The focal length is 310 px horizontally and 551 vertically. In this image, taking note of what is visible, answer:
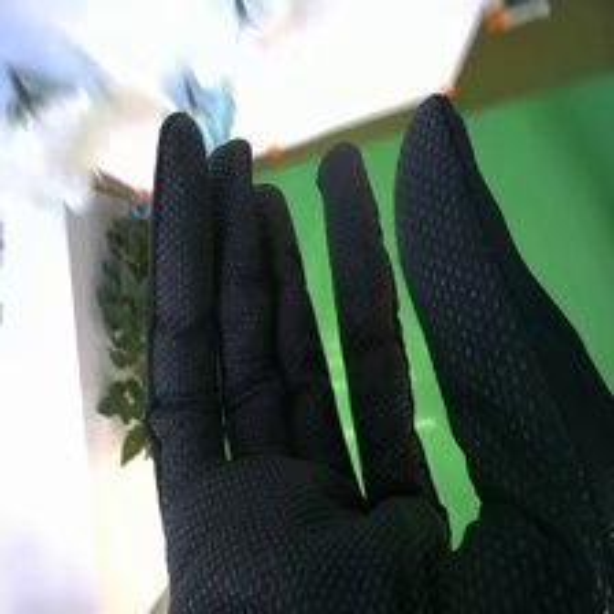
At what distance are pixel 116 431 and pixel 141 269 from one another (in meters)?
0.85

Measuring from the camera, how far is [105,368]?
274.2 centimetres

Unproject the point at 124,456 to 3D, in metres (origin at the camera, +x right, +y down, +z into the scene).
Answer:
(-1.681, 0.774, 2.788)

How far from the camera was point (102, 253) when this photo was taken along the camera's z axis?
2.79 metres

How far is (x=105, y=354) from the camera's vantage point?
9.025 feet

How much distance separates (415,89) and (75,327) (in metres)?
3.09

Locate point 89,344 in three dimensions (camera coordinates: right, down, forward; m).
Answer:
(-1.908, 0.190, 2.651)

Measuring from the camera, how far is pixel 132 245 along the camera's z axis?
2825 mm

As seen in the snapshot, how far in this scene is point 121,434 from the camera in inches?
110.86

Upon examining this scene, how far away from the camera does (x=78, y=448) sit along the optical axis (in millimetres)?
2545

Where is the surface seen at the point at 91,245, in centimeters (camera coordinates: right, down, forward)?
(-193.5, -29.7, 272.3)

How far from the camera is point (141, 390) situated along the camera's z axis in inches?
111.66

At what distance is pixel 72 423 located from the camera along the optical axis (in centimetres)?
254.6

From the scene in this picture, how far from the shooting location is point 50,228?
2.54m
